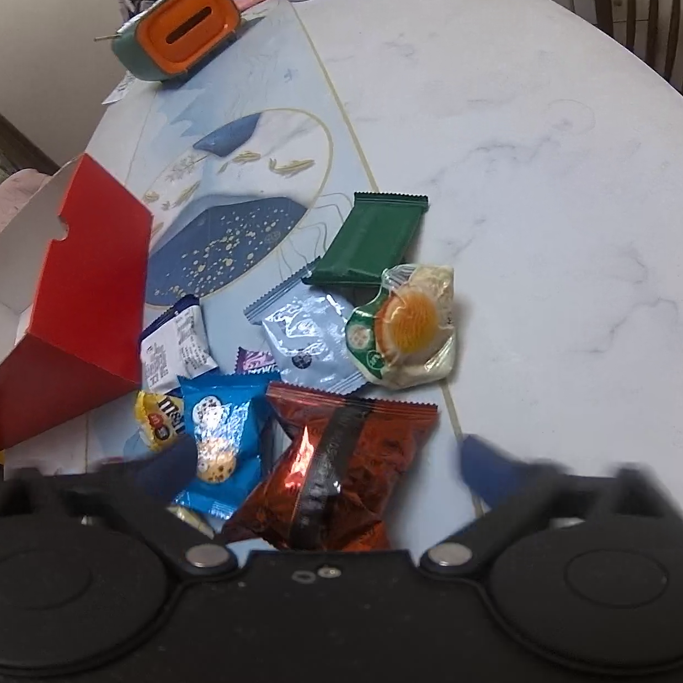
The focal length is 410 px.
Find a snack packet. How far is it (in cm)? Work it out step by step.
Location: (401, 335)
Edges: (398, 266), (402, 388)
Span in pixels = √((402 − 398)² + (388 − 266)²) = 122 px
True span ≈ 6.2 cm
Depth = focal length × true span ÷ span in pixels = 410 × 6.2 ÷ 122 = 20.8 cm
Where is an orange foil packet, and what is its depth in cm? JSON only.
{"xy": [325, 495], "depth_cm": 14.3}
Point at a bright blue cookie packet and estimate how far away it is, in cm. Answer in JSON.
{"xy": [227, 412], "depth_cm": 21.8}
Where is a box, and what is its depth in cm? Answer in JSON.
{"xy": [43, 325], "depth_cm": 21.7}
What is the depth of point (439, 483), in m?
0.187
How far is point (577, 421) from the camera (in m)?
0.171
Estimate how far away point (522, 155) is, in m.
0.242
